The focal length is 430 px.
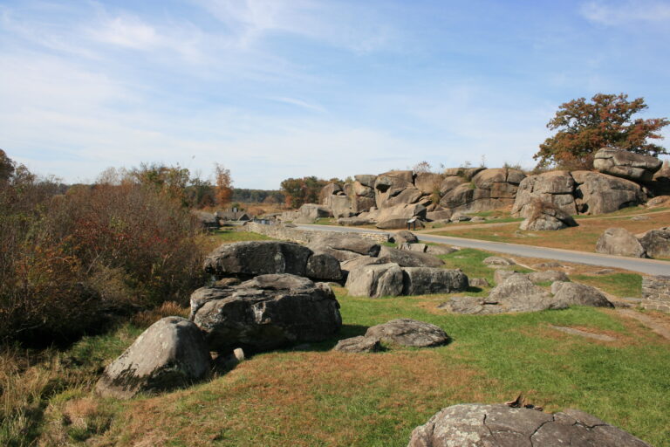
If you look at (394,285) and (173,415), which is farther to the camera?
(394,285)

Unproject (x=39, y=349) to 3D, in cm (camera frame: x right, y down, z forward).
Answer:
(-639, 273, 925)

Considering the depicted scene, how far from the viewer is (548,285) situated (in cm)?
1623

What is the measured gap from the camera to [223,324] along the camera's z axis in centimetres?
881

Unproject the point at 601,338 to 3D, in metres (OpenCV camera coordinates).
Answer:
(6.20, 2.67, 9.95)

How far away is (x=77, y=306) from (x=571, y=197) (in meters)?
40.0

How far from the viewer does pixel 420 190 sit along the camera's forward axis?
50.6 meters

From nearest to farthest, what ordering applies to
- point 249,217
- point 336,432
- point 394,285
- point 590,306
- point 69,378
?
point 336,432 → point 69,378 → point 590,306 → point 394,285 → point 249,217

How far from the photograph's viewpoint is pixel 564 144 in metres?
46.8

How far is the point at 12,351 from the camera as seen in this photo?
864 centimetres

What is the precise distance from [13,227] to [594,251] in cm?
2683

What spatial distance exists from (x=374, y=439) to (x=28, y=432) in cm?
507

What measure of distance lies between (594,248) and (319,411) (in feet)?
81.0

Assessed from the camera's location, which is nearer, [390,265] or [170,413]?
[170,413]

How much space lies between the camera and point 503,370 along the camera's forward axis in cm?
800

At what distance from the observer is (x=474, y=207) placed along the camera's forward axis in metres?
47.2

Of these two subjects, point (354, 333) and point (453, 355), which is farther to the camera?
point (354, 333)

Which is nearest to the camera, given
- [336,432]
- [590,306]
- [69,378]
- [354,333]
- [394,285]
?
[336,432]

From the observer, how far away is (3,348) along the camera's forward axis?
8.58m

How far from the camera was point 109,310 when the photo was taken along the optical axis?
37.5ft

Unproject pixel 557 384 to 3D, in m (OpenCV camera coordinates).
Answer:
(3.84, 2.78, 7.38)

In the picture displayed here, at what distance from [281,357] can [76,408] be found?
3.60 meters

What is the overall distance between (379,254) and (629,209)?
28.4 m
